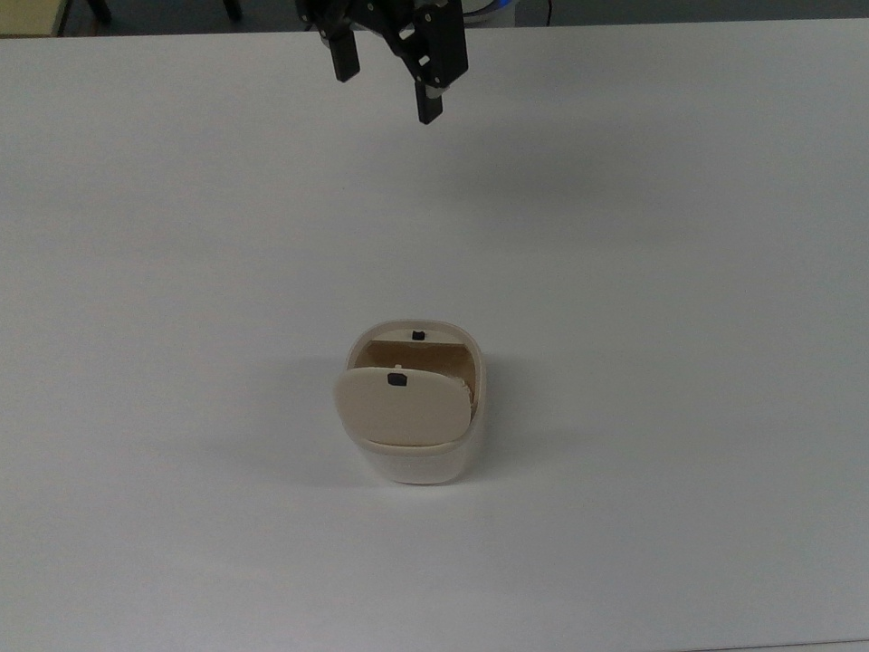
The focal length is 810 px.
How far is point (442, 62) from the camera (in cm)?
56.0
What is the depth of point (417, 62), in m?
0.578
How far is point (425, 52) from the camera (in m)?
0.594
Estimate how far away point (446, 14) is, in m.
0.543
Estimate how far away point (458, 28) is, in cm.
55.9
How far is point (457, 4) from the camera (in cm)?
54.7
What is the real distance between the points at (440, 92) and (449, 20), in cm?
6.9
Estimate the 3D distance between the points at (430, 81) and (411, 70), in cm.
1.6
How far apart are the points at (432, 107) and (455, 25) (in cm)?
7.2
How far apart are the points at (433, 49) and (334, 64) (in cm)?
12.1
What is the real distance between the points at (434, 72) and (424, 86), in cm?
2.7
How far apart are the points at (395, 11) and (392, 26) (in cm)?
1.1
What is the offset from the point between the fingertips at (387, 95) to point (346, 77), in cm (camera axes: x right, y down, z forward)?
-3.5, -1.7, 0.9
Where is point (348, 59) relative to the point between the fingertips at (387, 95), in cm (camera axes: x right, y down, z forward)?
-3.2, -2.9, 0.0
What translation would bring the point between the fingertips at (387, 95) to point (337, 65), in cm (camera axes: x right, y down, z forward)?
-3.9, -2.2, -0.5
